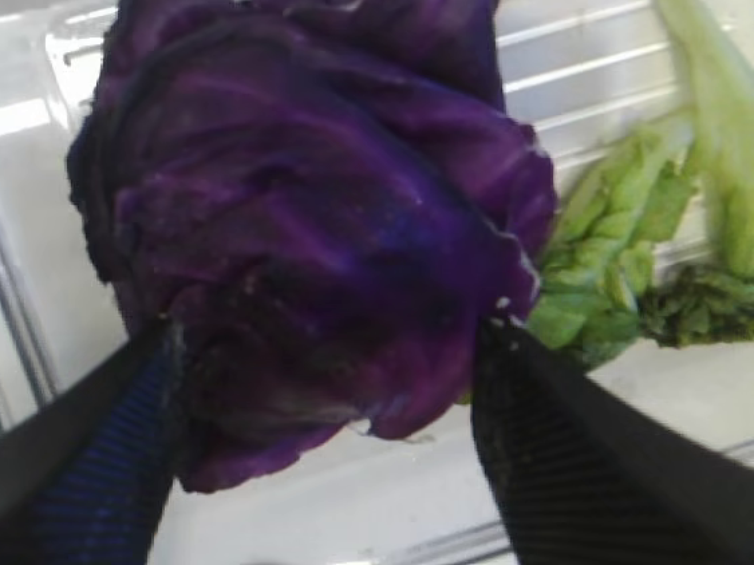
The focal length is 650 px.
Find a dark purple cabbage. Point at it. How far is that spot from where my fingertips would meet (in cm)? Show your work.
Where the fingertips would meet: pixel (332, 364), depth ~ 12.1 cm
Dark purple cabbage: pixel (311, 205), depth ~ 12.8 cm
Ahead = object depth - fingertip depth = 12.8 - 12.1 = 0.7 cm
Right of the fingertips ~ -0.4 cm
Down from the fingertips ~ -2.9 cm
Straight-line distance = sqrt(ahead**2 + right**2 + down**2) = sqrt(0.7**2 + (-0.4)**2 + (-2.9)**2) = 3.0 cm
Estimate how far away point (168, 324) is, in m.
0.112
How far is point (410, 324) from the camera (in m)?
0.135
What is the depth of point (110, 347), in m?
0.167
